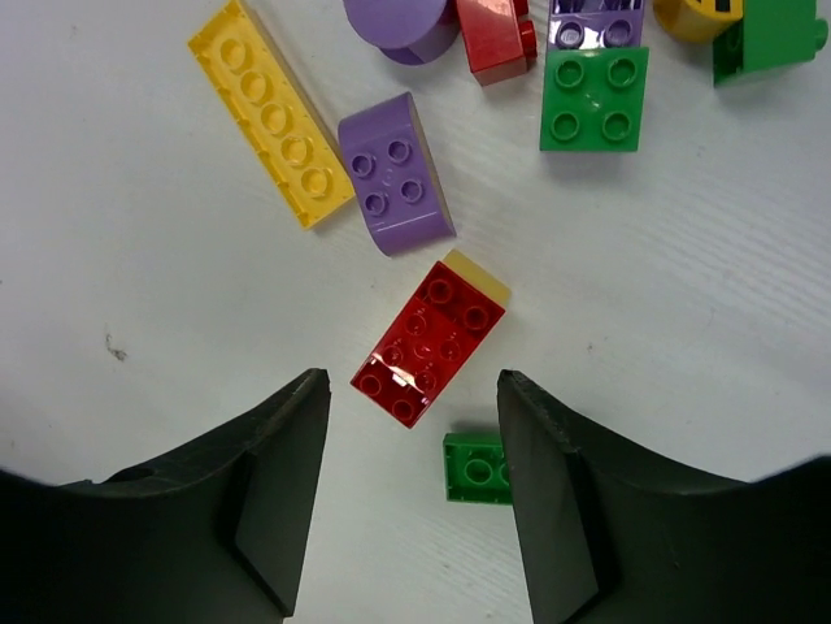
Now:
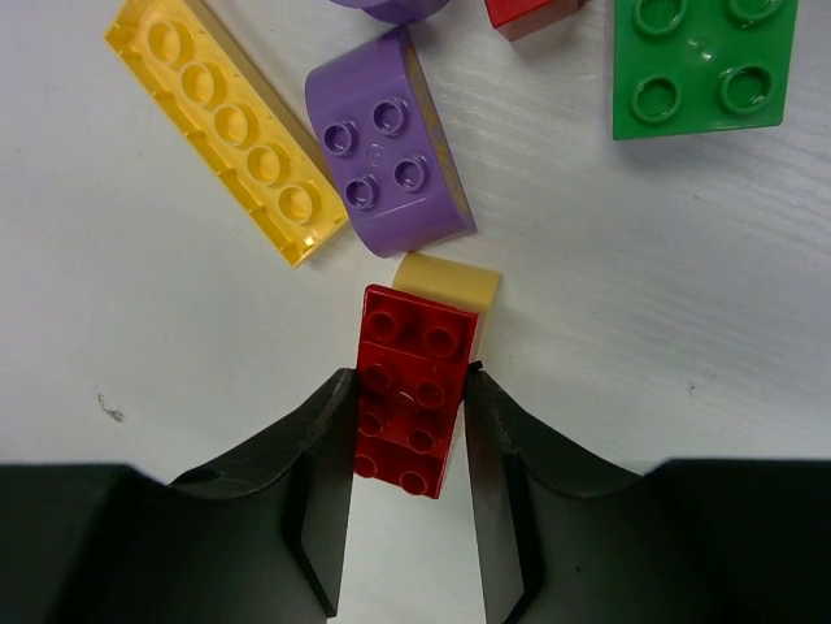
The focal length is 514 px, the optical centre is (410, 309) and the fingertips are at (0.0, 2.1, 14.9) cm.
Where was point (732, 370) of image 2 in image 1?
[617, 335]
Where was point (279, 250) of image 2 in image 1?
[296, 215]
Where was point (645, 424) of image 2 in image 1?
[558, 376]
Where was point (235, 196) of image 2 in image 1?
[268, 171]
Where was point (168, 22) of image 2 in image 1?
[238, 39]
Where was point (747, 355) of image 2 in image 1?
[627, 324]
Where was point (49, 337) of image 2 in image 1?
[74, 279]
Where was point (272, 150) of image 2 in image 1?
[301, 140]
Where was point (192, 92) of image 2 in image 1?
[246, 91]
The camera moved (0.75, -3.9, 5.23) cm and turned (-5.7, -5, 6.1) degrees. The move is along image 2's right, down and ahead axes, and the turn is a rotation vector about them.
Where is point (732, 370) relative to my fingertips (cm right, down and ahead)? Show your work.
Match in image 1: (617, 335)
Lens distortion: small
Without the rotation = (617, 335) rotated by (5.7, 5, -6.1) degrees = (671, 258)
Parallax in y = 258 − 370 = -112 px
Pixels from centre = 258 − 309 = -51 px
Depth = (focal length × move down − pixels from centre × move ahead) / parallax = (514 × (-3.9) − (-51) × 5.23) / (-112) = (-2004.6 − (-266.73)) / (-112) = -1737.87 / (-112) = 15.5 cm
Right of the camera ≈ 9.9 cm
Down from the camera ≈ 1.9 cm
Offset = (right, down, depth) − fingertips = (9.9, 1.9, 15.5) − (0.0, 2.1, 14.9) = (9.9, -0.2, 0.6) cm
Would closing now pinch that exact spot? no
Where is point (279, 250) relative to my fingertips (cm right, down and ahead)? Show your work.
Match in image 1: (296, 215)
Lens distortion: small
Without the rotation = (296, 215) rotated by (5.7, 5, -6.1) degrees = (328, 174)
Parallax in y = 174 − 250 = -76 px
Pixels from centre = 174 − 309 = -135 px
Depth = (focal length × move down − pixels from centre × move ahead) / parallax = (514 × (-3.9) − (-135) × 5.23) / (-76) = (-2004.6 − (-706.05)) / (-76) = -1298.55 / (-76) = 17.1 cm
Right of the camera = (x − centre x) × depth / focal length = (279 − 410) × 17.1 / 514 = -4.4 cm
Down from the camera = (y − centre y) × depth / focal length = (250 − 309) × 17.1 / 514 = -2.0 cm
Offset = (right, down, depth) − fingertips = (-4.4, -2.0, 17.1) − (0.0, 2.1, 14.9) = (-4.4, -4.1, 2.2) cm
Would closing now pinch that exact spot? no
